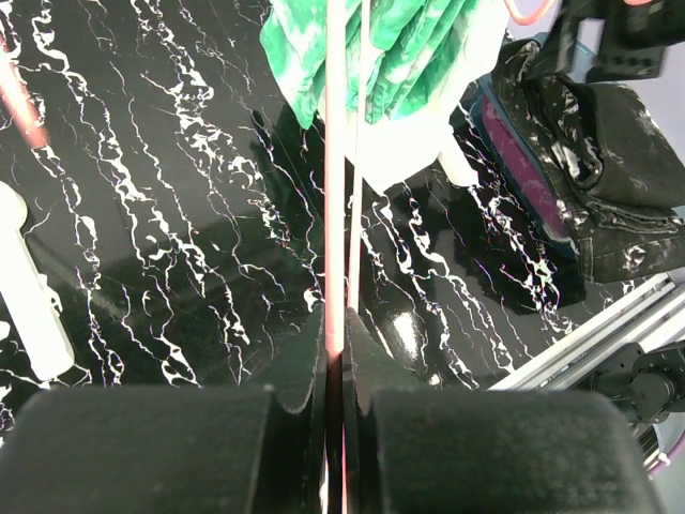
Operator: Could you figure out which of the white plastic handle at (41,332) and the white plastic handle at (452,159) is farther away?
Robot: the white plastic handle at (452,159)
